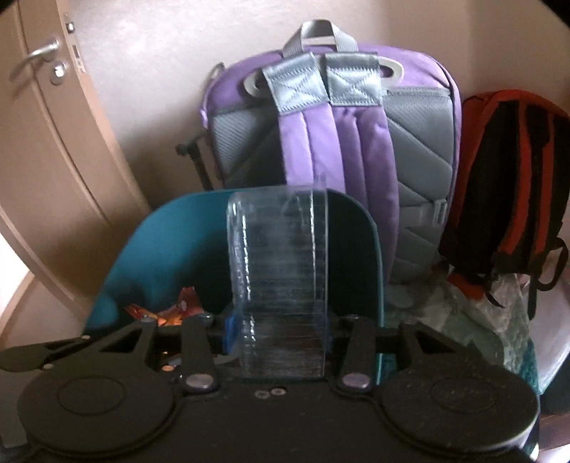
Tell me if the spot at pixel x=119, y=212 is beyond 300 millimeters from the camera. Yep.
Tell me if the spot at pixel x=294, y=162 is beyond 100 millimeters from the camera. Yep.
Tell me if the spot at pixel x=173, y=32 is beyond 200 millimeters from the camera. Yep.
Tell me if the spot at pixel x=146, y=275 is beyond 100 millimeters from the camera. Yep.
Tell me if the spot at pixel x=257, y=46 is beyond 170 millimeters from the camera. Yep.
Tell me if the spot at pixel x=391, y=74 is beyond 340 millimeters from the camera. Nope.
